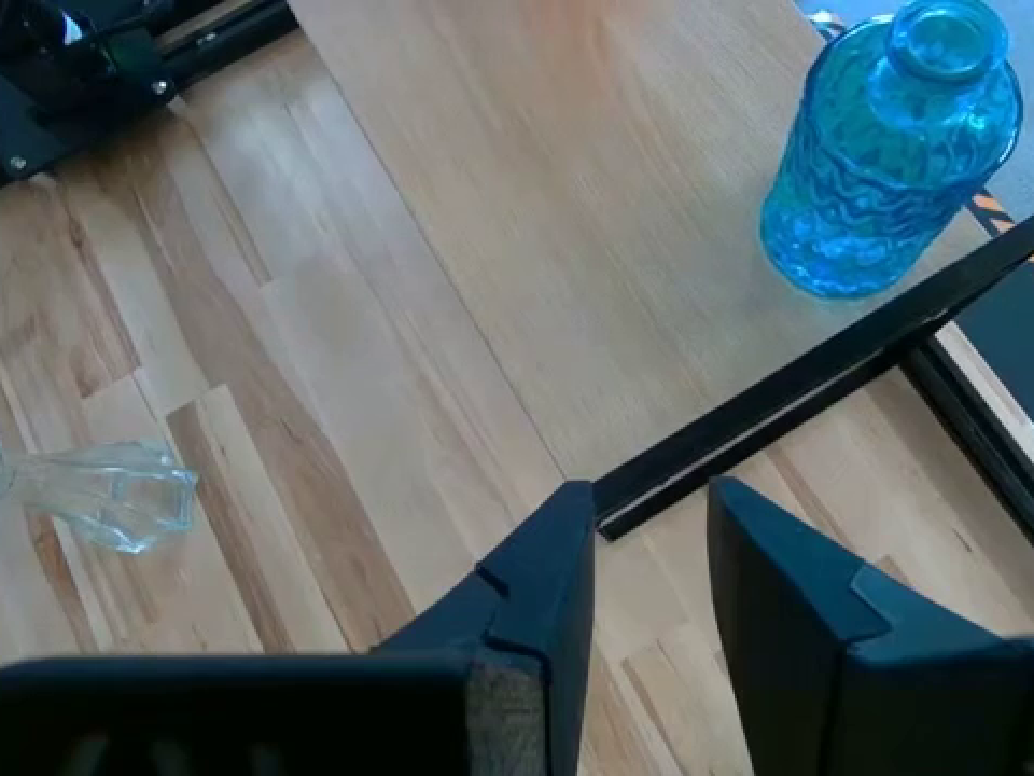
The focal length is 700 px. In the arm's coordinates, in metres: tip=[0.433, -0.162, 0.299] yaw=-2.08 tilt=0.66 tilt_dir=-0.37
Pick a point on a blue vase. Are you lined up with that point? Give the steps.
Blue vase: at (907, 119)
Spot straight below the gripper: (656, 576)
Offset right in the picture ≈ 0.071 m
Offset up in the picture ≈ 0.113 m
Picture right, in the arm's axes = (cos(yaw), sin(yaw)) = (cos(-2.08), sin(-2.08)) = (-0.487, -0.873)
Picture up, in the arm's axes = (-sin(yaw), cos(yaw)) = (0.873, -0.487)
Move = offset right × picture right + offset up × picture up = 0.071 × (-0.487, -0.873) + 0.113 × (0.873, -0.487) = (0.064, -0.117) m
Target = tip + move = (0.433, -0.162) + (0.064, -0.117) = (0.497, -0.279) m
Length of the move = √(0.064² + (-0.117)²) = 0.133 m
Lined up (within 0.02 m)? 0.133 ≥ 0.02, so no
